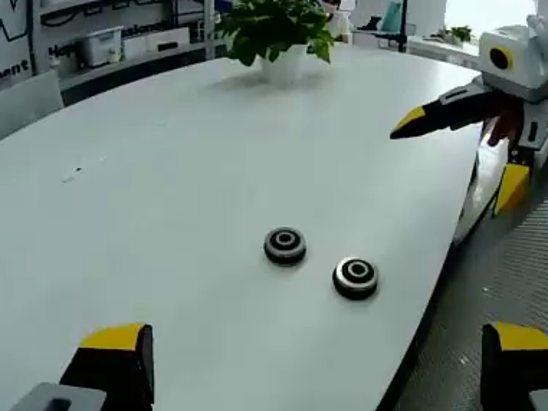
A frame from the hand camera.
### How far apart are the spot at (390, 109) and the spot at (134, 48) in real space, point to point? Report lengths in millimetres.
approx. 2254 mm

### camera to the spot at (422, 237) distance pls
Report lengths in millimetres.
approx. 329 mm

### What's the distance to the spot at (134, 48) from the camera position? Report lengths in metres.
approx. 2.065 m

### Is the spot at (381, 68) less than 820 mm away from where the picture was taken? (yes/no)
no

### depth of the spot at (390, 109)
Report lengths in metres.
approx. 0.682 m

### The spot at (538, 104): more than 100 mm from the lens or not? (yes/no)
yes

